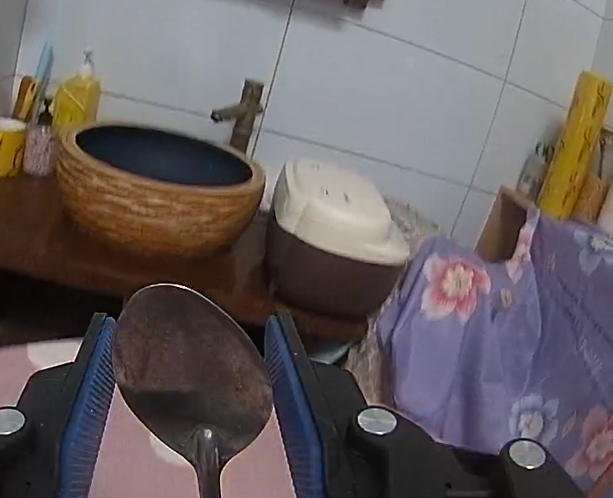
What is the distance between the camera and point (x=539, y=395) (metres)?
1.001

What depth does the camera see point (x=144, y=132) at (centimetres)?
100.2

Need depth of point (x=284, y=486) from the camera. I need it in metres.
0.490

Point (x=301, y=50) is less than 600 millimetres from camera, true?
Nope.

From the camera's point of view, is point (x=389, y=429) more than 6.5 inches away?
Nope.

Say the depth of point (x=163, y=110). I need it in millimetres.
1090

